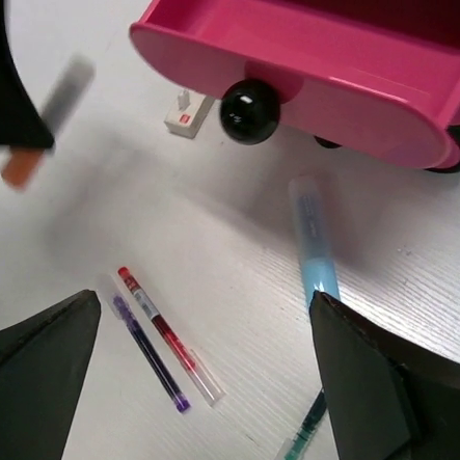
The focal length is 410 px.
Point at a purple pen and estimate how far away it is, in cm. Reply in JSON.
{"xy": [109, 290], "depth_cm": 36.6}
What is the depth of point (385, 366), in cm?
8.5
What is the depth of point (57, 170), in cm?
43.2
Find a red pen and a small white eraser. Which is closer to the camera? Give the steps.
Red pen: at (187, 357), depth ≈ 32.1 cm
Small white eraser: at (185, 118), depth ≈ 38.0 cm
Comparison: 32.1 < 38.0
Closer: red pen
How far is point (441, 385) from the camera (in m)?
0.068
